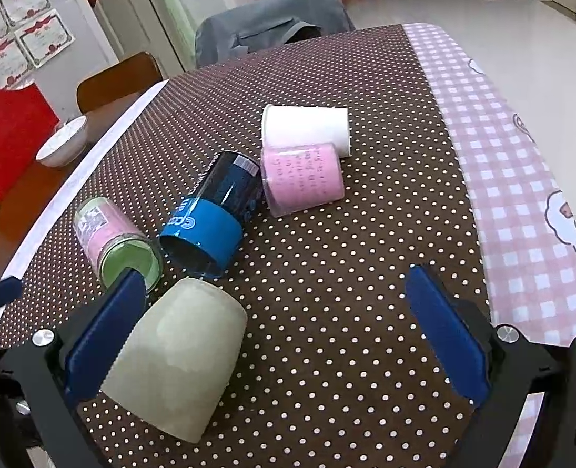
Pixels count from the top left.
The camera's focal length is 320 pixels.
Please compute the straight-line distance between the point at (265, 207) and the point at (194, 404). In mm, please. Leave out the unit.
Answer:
208
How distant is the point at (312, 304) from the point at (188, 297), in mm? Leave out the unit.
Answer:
94
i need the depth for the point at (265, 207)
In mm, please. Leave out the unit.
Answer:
330
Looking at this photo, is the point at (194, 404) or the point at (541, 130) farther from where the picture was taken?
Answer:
point at (541, 130)
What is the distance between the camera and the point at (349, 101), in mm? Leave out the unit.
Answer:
410
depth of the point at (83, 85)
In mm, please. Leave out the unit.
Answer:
969
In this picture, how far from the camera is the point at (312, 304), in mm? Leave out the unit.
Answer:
248
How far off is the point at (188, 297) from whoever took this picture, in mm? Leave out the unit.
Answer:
204
